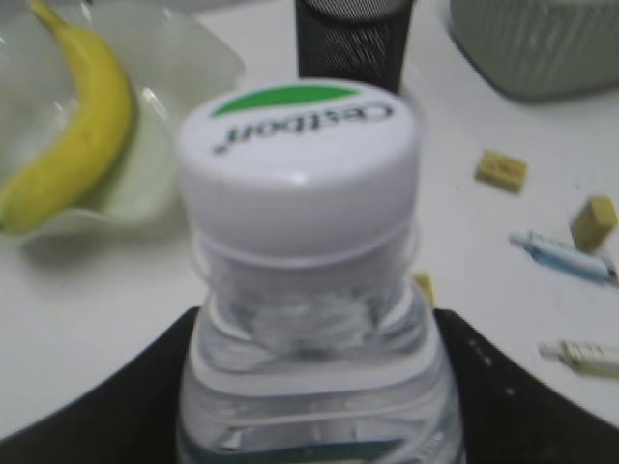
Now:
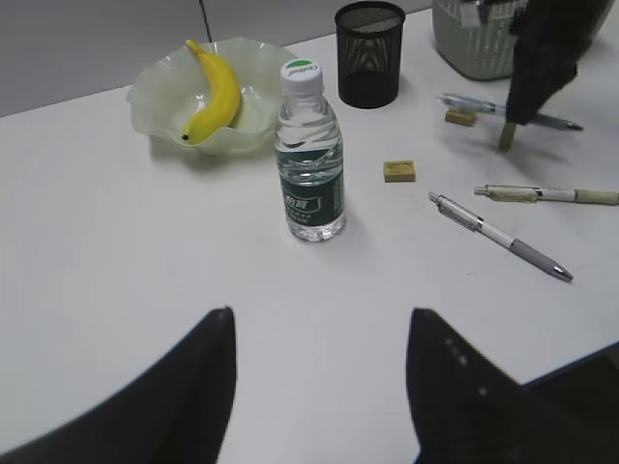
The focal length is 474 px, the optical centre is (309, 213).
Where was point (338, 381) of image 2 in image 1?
out of view
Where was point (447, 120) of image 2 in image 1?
[479, 179]
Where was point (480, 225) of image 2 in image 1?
hidden
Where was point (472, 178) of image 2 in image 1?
[530, 309]
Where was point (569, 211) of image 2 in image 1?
out of view
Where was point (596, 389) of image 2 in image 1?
out of view
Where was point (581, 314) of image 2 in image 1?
out of view
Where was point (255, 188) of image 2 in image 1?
[141, 308]
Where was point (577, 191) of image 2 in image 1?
out of view
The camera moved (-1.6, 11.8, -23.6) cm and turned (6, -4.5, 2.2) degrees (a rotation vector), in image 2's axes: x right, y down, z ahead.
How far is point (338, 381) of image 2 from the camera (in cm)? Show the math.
Same point in image 1: out of view, so can't triangulate
Depth ≈ 36.5 cm
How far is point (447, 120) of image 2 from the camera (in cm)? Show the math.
Same point in image 1: (479, 179)
Lens distortion: small
With the camera's turn undone = (479, 179) rotated by (-6, 4.5, -2.2) degrees = (521, 221)
Shift in y = 221 - 120 = 101 px
Pixels from centre = 221 - 213 = 8 px
Depth = (focal length × move down - pixels from centre × move ahead) / shift = (474 × 11.8 - 8 × (-23.6)) / 101 = (5593.2 - (-188.8)) / 101 = 5782 / 101 = 57.2 cm
